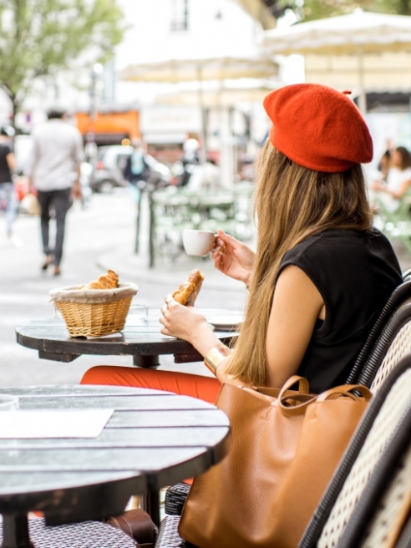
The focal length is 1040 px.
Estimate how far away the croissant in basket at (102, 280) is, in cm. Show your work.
Edges: (82, 287), (118, 285)
True size ≈ 13.2 cm
Size in the image = √((118 − 82)² + (287 − 285)²) = 36 px
Distance = focal length × true size / size in the image = 1040 × 13.2 / 36 = 381.3 cm
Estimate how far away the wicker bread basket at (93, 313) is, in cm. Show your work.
Edges: (50, 296), (138, 290)
True size ≈ 30.4 cm
Size in the image = √((138 − 50)² + (296 − 290)²) = 88 px
Distance = focal length × true size / size in the image = 1040 × 30.4 / 88 = 359.3 cm
